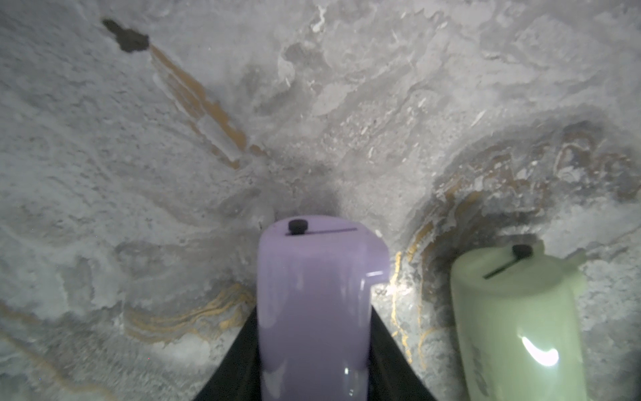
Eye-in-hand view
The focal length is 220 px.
For the next grasp on the green flashlight at pixel column 513, row 329, shift left or shift right?
Right.

